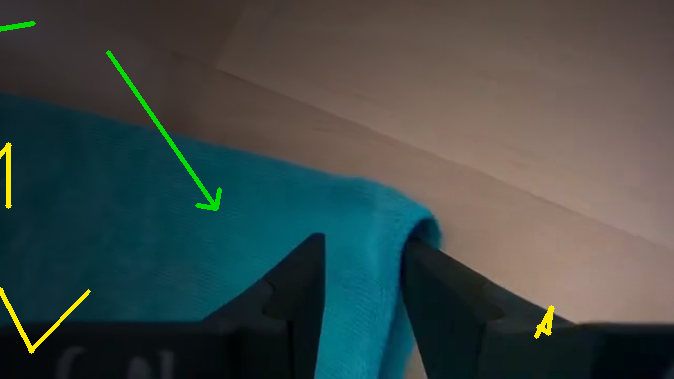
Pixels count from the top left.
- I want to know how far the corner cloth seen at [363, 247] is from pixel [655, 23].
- 124 mm.
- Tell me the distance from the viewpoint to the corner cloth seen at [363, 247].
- 128 mm.
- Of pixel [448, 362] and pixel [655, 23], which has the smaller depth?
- Pixel [448, 362].
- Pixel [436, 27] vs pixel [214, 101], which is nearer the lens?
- Pixel [436, 27].
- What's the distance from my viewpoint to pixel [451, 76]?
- 134 mm.
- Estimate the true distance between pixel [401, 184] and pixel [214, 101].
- 108 mm.
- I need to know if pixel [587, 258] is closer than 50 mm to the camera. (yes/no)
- No.
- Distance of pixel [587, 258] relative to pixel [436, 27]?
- 102 mm.
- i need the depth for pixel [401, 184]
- 133 mm.
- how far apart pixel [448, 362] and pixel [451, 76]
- 104 mm.
